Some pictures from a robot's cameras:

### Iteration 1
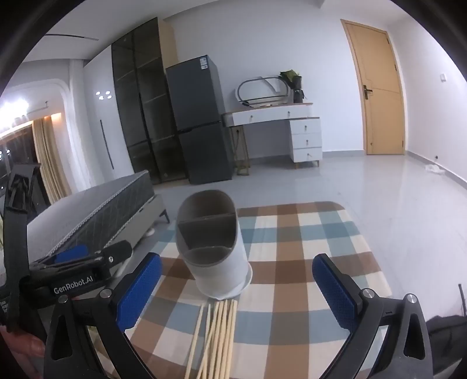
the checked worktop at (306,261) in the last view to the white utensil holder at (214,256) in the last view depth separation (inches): 2.8

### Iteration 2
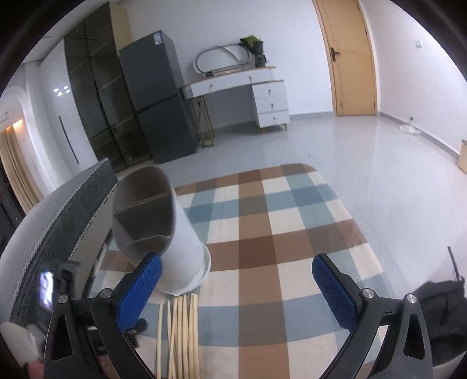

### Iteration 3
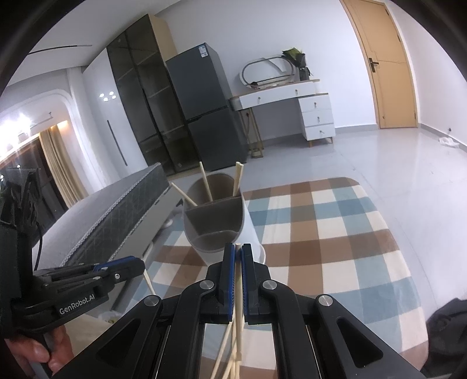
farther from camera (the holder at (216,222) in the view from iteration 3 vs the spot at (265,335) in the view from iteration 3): holder at (216,222) in the view from iteration 3
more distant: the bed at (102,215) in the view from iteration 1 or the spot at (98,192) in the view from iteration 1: spot at (98,192) in the view from iteration 1
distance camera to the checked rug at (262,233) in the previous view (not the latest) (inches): 12.8
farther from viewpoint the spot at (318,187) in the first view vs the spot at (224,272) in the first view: spot at (318,187) in the first view
